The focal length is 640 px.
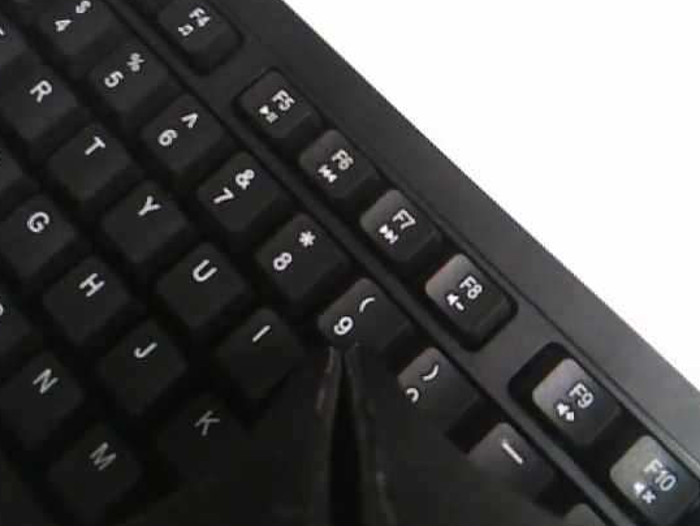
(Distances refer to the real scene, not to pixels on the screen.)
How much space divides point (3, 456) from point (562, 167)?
0.137m

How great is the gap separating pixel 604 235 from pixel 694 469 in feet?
0.175

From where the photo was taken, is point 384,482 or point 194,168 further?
point 194,168

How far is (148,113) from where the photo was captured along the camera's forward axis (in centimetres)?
14.4

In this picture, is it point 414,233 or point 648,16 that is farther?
point 648,16

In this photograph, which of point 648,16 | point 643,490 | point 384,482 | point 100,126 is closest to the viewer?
point 384,482

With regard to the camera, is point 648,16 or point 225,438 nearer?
point 225,438

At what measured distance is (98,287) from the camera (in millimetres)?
134

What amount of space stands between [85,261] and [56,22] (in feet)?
0.190

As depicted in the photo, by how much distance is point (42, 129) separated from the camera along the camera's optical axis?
5.57 inches

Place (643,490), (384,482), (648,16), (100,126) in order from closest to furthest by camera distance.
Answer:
(384,482)
(643,490)
(100,126)
(648,16)

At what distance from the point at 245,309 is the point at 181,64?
6.0 centimetres

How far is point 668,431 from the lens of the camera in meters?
0.125

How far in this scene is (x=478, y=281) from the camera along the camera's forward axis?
0.131m

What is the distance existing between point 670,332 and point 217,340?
0.328 feet

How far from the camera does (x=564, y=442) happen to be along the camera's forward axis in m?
0.124

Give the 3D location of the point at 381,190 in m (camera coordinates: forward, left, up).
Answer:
(0.138, -0.007, 0.016)

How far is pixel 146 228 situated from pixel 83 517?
58mm

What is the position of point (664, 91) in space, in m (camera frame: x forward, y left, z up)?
(0.159, -0.077, 0.042)

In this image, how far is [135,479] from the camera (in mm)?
124

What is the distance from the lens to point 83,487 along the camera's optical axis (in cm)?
12.4

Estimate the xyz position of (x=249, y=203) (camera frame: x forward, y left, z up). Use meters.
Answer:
(0.136, 0.022, 0.013)

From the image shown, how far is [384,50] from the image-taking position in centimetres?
16.5
